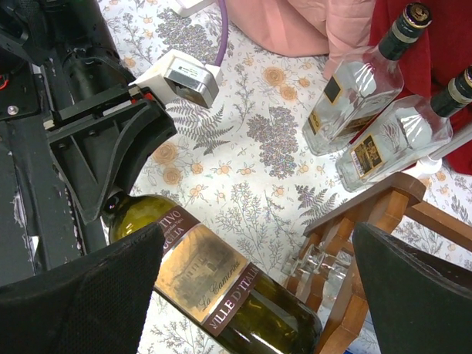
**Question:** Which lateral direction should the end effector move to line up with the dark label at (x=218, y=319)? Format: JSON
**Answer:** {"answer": "left"}

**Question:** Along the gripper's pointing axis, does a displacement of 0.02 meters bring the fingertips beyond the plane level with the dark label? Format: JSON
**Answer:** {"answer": true}

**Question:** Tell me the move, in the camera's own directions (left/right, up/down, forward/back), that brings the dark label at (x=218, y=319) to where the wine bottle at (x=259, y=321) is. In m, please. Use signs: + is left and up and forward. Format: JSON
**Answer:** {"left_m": -0.033, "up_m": -0.002, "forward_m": 0.000}

